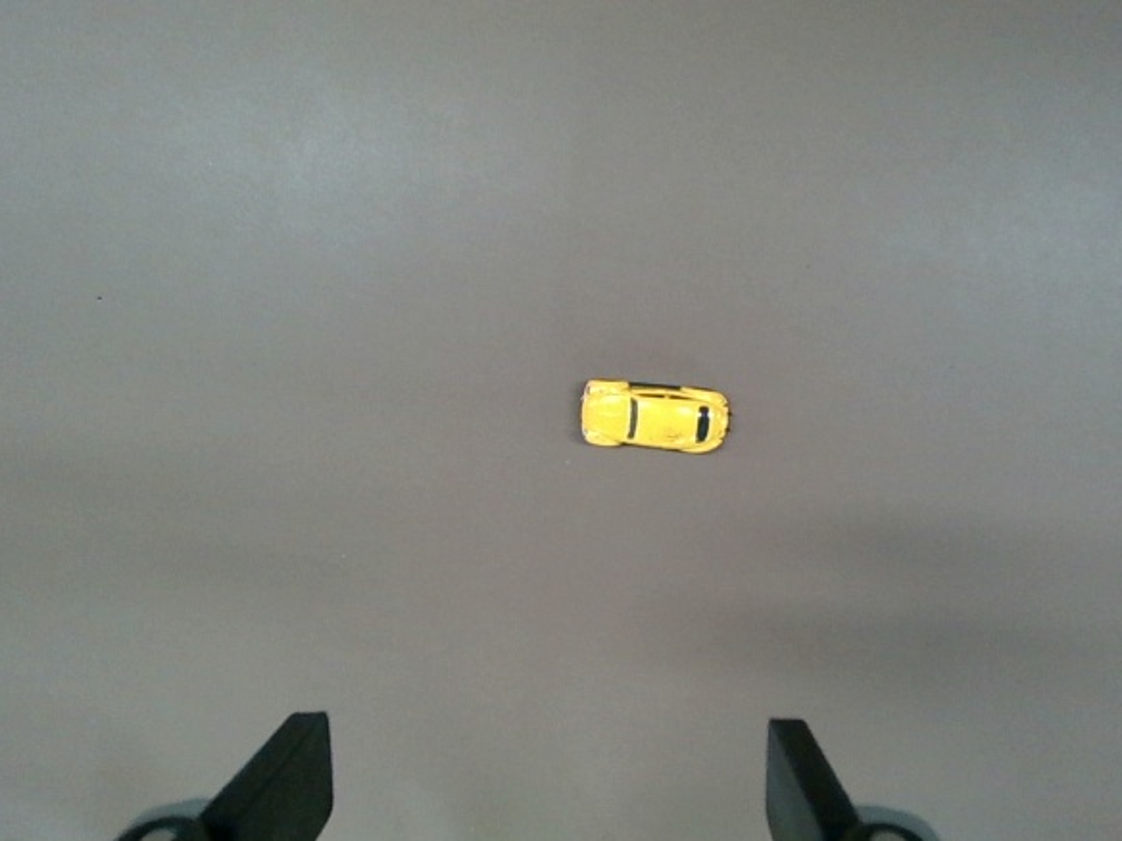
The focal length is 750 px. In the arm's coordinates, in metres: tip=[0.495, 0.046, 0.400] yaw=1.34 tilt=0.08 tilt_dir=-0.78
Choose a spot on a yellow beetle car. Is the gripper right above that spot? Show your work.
Yellow beetle car: pixel (669, 417)
Spot straight below the gripper: (605, 445)
Error right in the image ~ 0.045 m
Error up in the image ~ 0.025 m
Image right, in the arm's axes = (cos(yaw), sin(yaw)) = (cos(1.34), sin(1.34)) = (0.229, 0.973)
Image up, in the arm's axes = (-sin(yaw), cos(yaw)) = (-0.973, 0.229)
Move = error right * image right + error up * image up = 0.045 * (0.229, 0.973) + 0.025 * (-0.973, 0.229) = (-0.014, 0.050) m
New position = tip + move = (0.495, 0.046) + (-0.014, 0.050) = (0.481, 0.096) m
Distance to move = sqrt((-0.014)**2 + 0.050**2) = 0.052 m
Lined up (within 0.02 m)? 0.052 >= 0.02, so no
